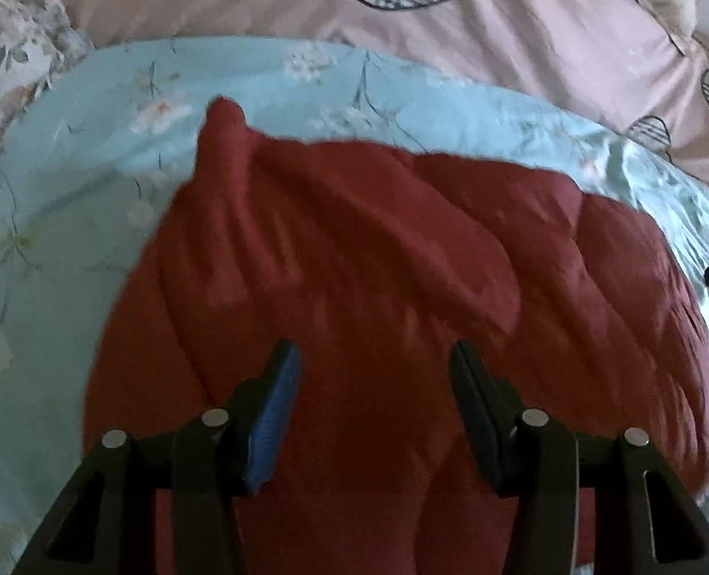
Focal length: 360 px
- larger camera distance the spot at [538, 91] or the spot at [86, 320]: The spot at [538, 91].
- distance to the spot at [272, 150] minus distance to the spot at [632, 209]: -0.06 m.
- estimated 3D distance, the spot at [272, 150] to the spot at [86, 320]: 0.18 m.
